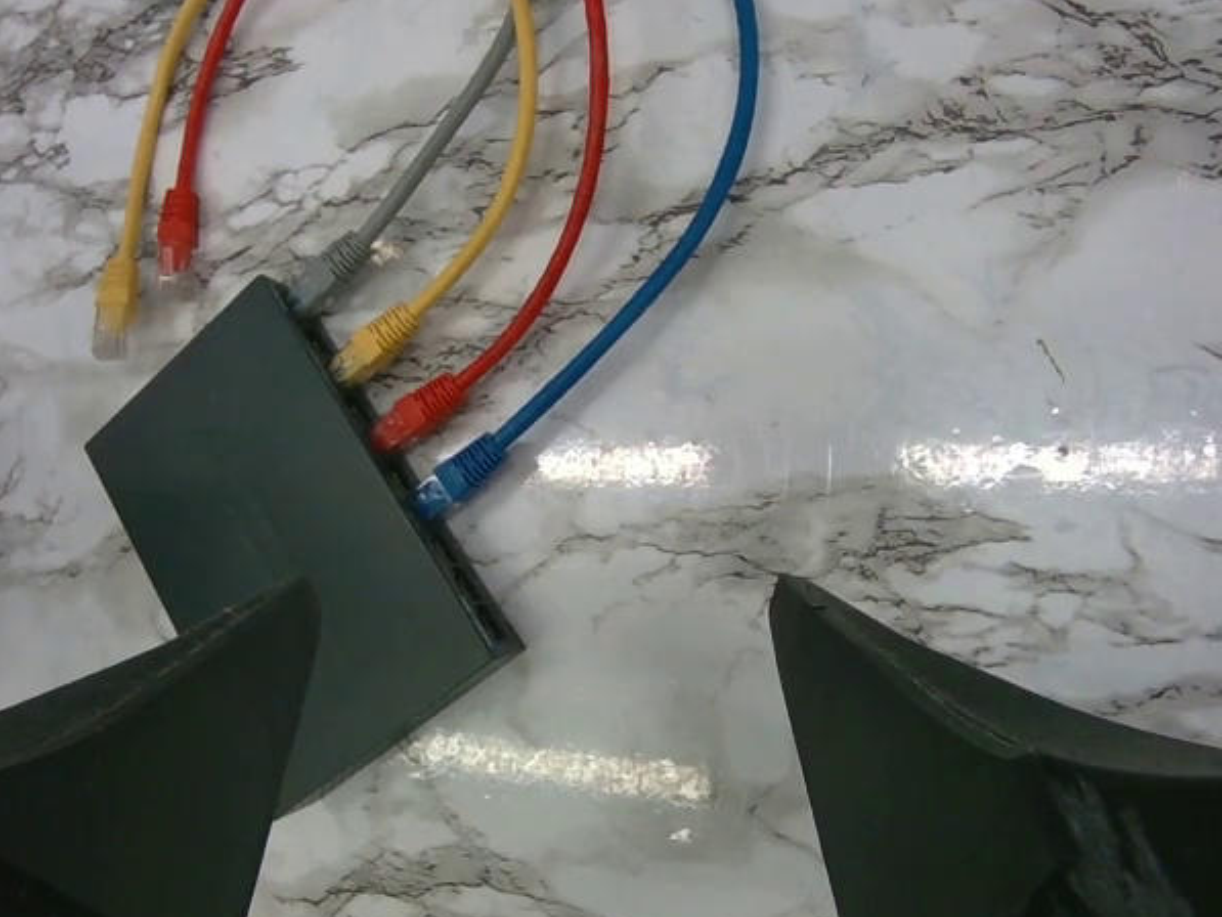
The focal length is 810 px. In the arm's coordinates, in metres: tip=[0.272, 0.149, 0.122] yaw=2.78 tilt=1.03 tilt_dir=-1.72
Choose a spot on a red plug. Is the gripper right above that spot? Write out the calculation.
Red plug: pixel (424, 410)
Spot straight below the gripper: (672, 593)
Gap right in the image: about -0.076 m
Gap up in the image: about 0.061 m
Image right, in the arm's axes = (cos(yaw), sin(yaw)) = (cos(2.78), sin(2.78)) = (-0.935, 0.354)
Image up, in the arm's axes = (-sin(yaw), cos(yaw)) = (-0.354, -0.935)
Move = gap right * image right + gap up * image up = -0.076 * (-0.935, 0.354) + 0.061 * (-0.354, -0.935) = (0.049, -0.084) m
Target = tip + move = (0.272, 0.149) + (0.049, -0.084) = (0.321, 0.065) m
Length of the move = sqrt(0.049^2 + (-0.084)^2) = 0.097 m
Lined up (within 0.02 m)? 0.097 >= 0.02, so no
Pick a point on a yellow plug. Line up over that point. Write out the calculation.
Yellow plug: pixel (383, 338)
Spot straight below the gripper: (672, 593)
Gap right in the image: about -0.090 m
Gap up in the image: about 0.087 m
Image right, in the arm's axes = (cos(yaw), sin(yaw)) = (cos(2.78), sin(2.78)) = (-0.935, 0.354)
Image up, in the arm's axes = (-sin(yaw), cos(yaw)) = (-0.354, -0.935)
Move = gap right * image right + gap up * image up = -0.090 * (-0.935, 0.354) + 0.087 * (-0.354, -0.935) = (0.053, -0.113) m
Target = tip + move = (0.272, 0.149) + (0.053, -0.113) = (0.325, 0.036) m
Length of the move = sqrt(0.053^2 + (-0.113)^2) = 0.125 m
Lined up already (within 0.02 m)? 0.125 >= 0.02, so no
